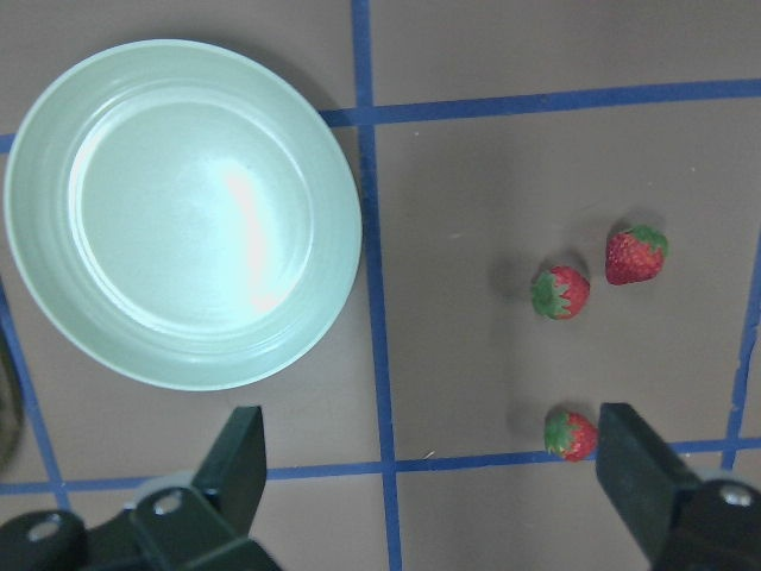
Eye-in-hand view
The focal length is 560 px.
Query: If a lid made to fit the strawberry at (637, 250) were put over the plate at (183, 223), would it be too small?
Result: Yes.
Query: Held up at the same distance, which would hide a smaller area of the wall behind it, the plate at (183, 223) or the strawberry at (637, 250)?
Result: The strawberry.
